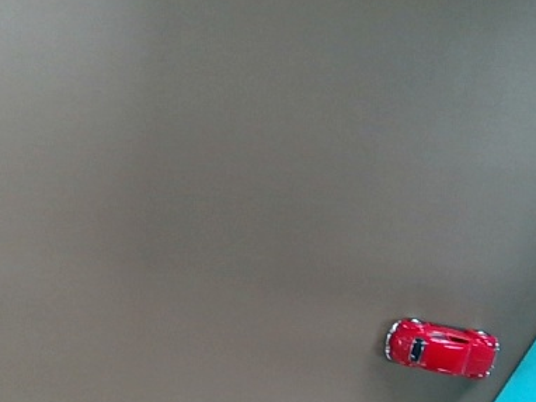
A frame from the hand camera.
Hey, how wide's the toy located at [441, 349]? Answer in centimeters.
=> I'd estimate 3.9 centimeters.
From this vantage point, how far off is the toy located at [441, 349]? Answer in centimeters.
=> That's 45.7 centimeters.
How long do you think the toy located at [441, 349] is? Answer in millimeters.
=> That's around 92 millimeters.
